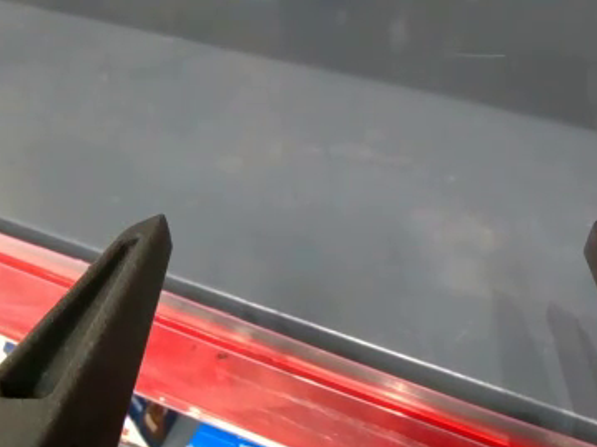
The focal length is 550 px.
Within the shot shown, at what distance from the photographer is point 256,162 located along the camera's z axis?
21.5 centimetres

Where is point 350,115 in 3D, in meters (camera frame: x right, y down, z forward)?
(0.022, -0.045, 0.230)

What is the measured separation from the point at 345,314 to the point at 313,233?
0.112ft

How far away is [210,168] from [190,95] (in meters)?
0.048

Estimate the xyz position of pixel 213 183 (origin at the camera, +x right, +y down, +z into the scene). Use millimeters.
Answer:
(-31, -15, 209)

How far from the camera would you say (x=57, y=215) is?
0.673 feet

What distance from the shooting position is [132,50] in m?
0.270

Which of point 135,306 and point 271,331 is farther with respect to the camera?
point 271,331

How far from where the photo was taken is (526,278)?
0.556 ft

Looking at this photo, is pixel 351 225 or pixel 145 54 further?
pixel 145 54

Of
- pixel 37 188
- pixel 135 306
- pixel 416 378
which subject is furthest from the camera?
pixel 37 188

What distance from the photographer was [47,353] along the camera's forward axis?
0.284 ft

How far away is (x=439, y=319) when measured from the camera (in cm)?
16.3

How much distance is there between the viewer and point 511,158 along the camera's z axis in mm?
206

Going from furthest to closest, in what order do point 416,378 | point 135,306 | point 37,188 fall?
point 37,188 > point 416,378 > point 135,306

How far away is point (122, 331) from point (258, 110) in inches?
6.09

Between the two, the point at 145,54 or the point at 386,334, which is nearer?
the point at 386,334

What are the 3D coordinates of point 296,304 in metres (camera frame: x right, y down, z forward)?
(0.000, 0.026, 0.171)

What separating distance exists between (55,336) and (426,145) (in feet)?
0.531

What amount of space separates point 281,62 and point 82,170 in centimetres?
10.0

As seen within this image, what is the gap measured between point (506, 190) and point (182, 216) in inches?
4.65

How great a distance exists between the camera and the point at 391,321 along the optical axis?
165mm

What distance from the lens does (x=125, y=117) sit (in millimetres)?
239
